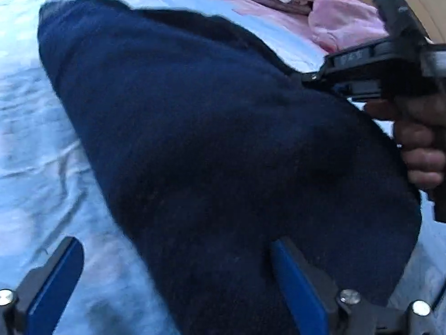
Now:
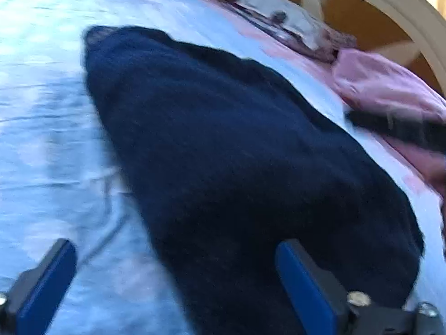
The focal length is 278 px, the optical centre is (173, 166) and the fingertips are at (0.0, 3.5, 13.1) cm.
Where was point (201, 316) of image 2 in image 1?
[168, 291]
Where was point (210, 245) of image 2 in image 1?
[171, 200]
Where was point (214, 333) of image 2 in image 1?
[185, 312]
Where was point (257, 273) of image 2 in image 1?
[230, 232]
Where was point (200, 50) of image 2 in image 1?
[160, 13]
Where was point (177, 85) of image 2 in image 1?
[131, 45]
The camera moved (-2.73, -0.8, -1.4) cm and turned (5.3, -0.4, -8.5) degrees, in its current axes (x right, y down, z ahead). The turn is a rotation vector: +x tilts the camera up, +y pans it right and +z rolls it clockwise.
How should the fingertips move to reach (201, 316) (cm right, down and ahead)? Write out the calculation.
Match in image 1: (168, 291)
Lens distortion: too large to triangulate
Depth ≈ 12.7 cm
Right of the camera ≈ 1.4 cm
Down from the camera ≈ 7.7 cm
From the fingertips = (right, down, depth) - fingertips = (1.4, 7.7, 12.7) - (0.0, 3.5, 13.1) = (1.4, 4.2, -0.4) cm
Between the fingers? no
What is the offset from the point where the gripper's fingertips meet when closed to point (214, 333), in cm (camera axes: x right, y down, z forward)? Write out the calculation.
Match in image 1: (185, 312)
Lens distortion: too large to triangulate
Depth ≈ 12.2 cm
Right of the camera ≈ 2.1 cm
Down from the camera ≈ 8.5 cm
From the fingertips = (right, down, depth) - fingertips = (2.1, 8.5, 12.2) - (0.0, 3.5, 13.1) = (2.1, 5.0, -0.9) cm
Between the fingers? no
